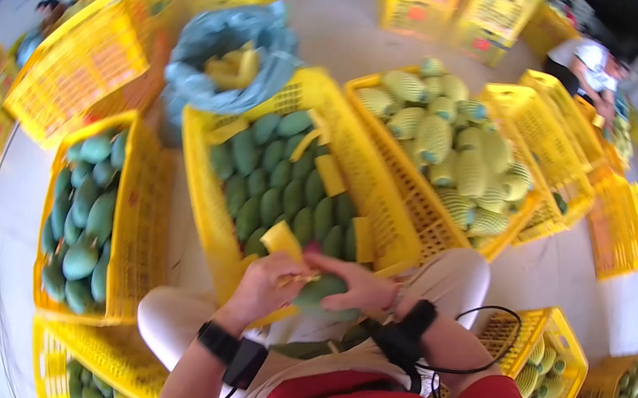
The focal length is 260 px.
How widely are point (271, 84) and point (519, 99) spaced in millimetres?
1211

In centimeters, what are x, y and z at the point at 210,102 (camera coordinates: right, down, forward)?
(-25.7, -23.2, 54.4)

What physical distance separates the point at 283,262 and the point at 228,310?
9.6 centimetres

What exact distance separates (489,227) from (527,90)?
99.2 centimetres

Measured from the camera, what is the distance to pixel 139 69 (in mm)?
641

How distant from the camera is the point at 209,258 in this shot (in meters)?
0.493

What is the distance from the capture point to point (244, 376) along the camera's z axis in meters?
0.238

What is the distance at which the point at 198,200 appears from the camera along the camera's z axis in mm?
515

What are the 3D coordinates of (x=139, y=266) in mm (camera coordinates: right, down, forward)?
(-505, 177, 578)

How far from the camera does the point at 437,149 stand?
54.8 centimetres

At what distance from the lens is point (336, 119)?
2.367 feet

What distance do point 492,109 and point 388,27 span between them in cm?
98.1

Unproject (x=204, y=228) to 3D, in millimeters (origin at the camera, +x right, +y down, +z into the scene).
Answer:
(-238, 58, 496)

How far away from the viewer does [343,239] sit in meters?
0.738

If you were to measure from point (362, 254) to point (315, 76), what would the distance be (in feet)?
1.767

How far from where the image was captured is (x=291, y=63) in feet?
1.853

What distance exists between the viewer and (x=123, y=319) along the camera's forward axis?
1.417 feet
